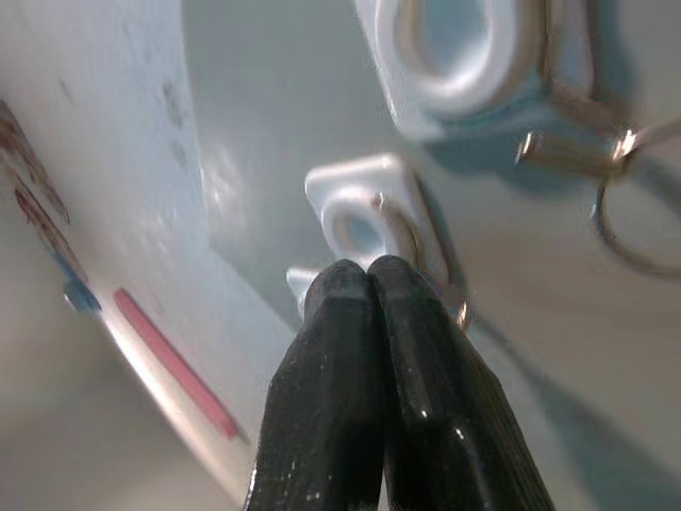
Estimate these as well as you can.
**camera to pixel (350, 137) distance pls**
12.4 centimeters

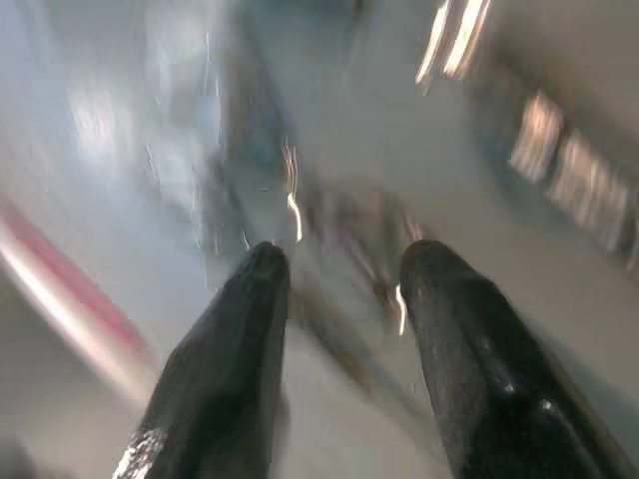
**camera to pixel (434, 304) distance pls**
7.9 centimeters

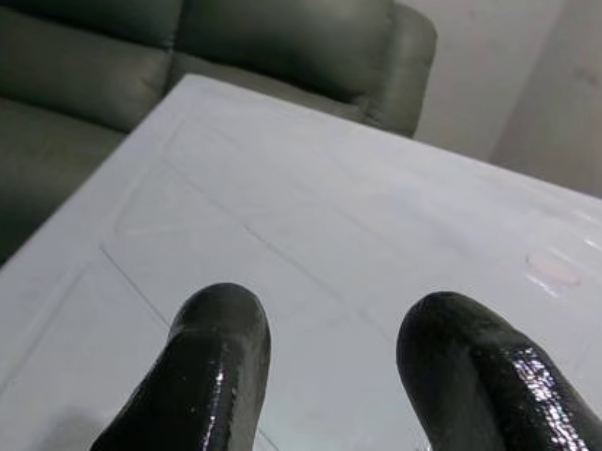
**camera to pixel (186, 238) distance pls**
35.3 centimeters

